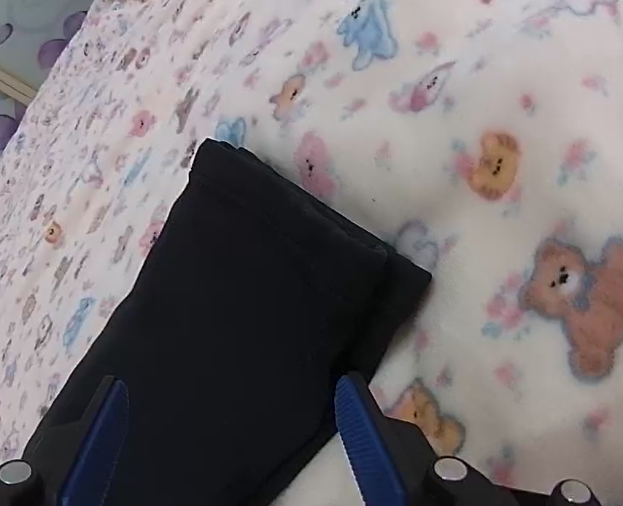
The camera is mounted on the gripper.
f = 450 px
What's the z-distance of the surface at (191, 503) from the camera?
0.162 m
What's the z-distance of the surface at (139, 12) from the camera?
0.644 m
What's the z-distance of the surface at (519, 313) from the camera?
0.117 m
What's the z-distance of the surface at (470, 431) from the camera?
0.115 m
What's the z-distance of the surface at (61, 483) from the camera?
0.065 m
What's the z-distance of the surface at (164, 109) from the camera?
0.344 m
